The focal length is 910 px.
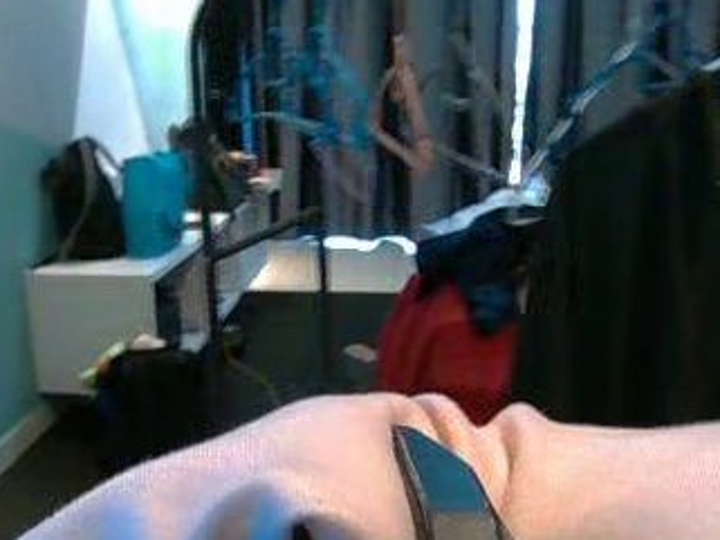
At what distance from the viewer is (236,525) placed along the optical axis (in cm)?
7.6

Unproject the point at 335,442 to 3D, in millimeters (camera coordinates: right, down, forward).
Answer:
(-2, 17, 88)

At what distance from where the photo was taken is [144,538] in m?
0.077

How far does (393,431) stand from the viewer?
0.311ft

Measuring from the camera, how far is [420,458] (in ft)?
0.292

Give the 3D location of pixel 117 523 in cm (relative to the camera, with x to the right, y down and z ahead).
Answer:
(-2.2, 2.3, 8.0)

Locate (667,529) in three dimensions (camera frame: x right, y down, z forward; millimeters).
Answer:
(31, 26, 92)

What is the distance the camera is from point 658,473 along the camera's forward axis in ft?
0.339

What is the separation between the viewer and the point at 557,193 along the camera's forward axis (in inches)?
27.80

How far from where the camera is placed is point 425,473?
3.41 inches

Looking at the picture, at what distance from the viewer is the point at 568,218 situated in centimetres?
70.7

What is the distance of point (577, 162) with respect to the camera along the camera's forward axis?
2.300 ft
